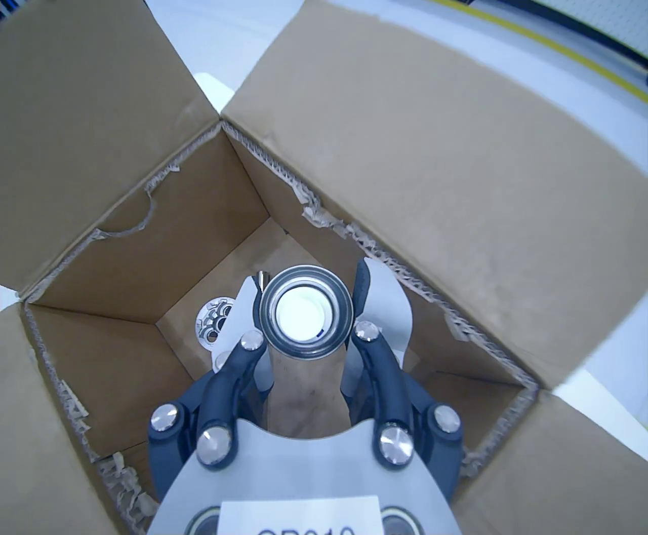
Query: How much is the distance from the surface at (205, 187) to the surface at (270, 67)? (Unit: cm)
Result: 12.3 cm
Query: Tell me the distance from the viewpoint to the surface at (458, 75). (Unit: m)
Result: 0.140 m
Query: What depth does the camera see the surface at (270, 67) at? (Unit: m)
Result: 0.186 m
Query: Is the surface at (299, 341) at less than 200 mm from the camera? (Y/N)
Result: Y
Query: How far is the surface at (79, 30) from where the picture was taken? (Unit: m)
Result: 0.121 m
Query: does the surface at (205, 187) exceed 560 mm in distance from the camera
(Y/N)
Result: N
